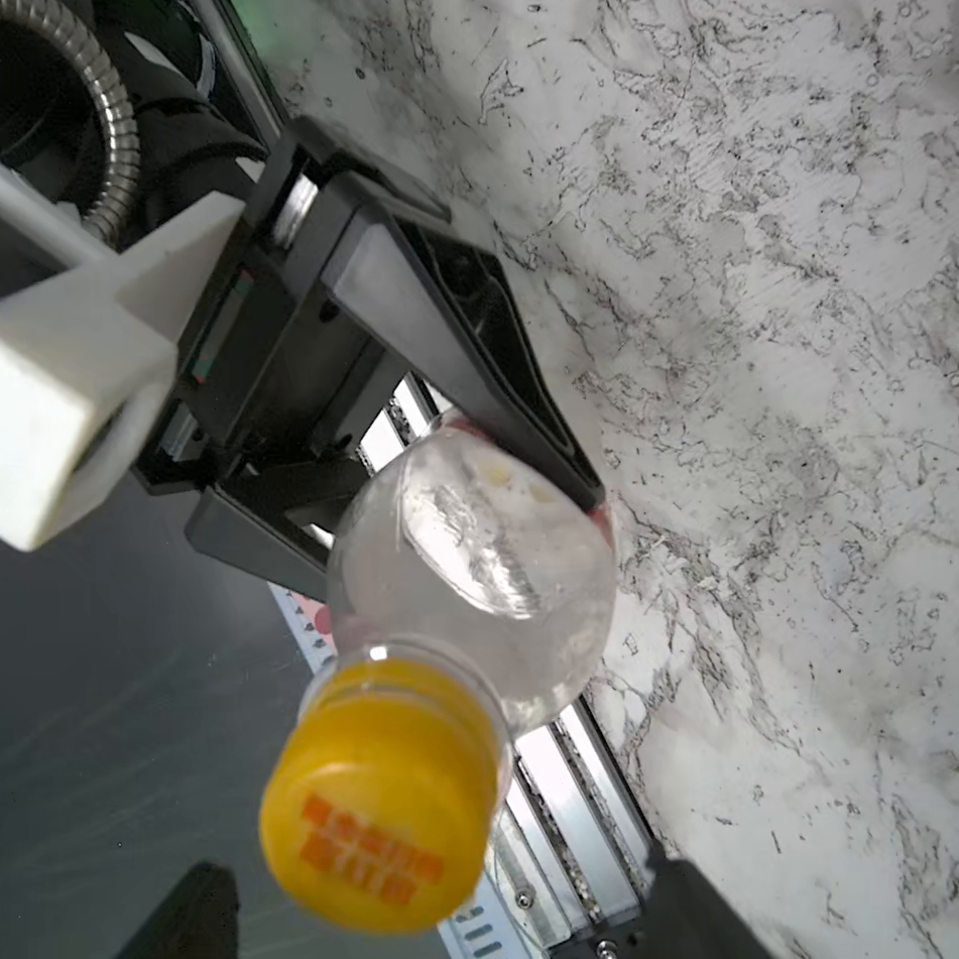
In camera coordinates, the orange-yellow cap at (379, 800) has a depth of 0.086m.
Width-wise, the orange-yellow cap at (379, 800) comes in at 0.029m.
